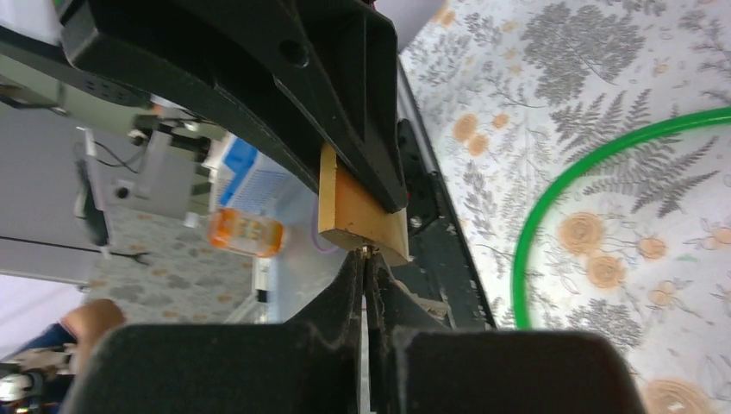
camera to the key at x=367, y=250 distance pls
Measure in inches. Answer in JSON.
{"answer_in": 5.5}
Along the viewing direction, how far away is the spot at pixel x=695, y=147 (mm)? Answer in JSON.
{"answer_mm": 289}
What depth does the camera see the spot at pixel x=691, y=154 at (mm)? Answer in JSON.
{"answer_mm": 289}
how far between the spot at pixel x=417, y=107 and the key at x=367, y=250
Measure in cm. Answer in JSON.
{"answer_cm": 49.3}
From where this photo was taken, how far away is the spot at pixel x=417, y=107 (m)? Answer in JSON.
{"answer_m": 0.592}
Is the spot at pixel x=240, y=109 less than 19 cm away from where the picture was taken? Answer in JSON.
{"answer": true}
